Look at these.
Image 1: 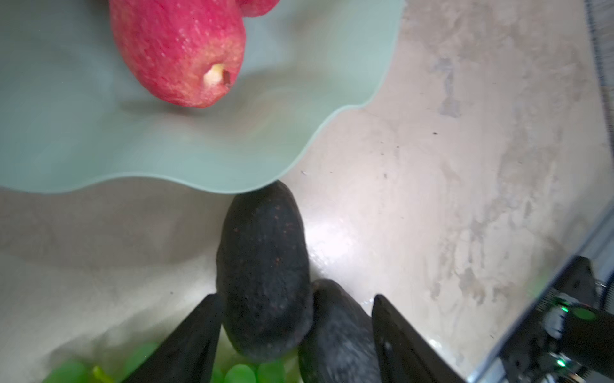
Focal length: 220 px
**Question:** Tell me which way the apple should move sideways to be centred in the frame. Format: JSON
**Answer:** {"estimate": "right"}

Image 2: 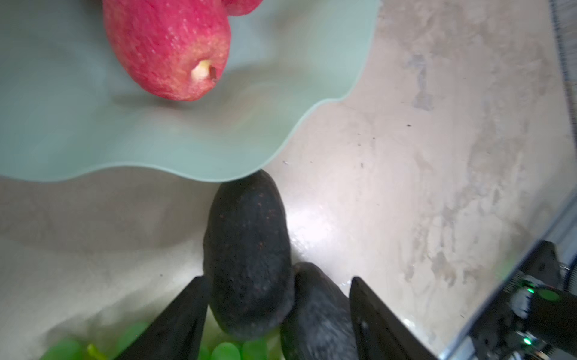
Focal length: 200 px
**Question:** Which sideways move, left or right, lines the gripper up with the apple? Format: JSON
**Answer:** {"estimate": "left"}

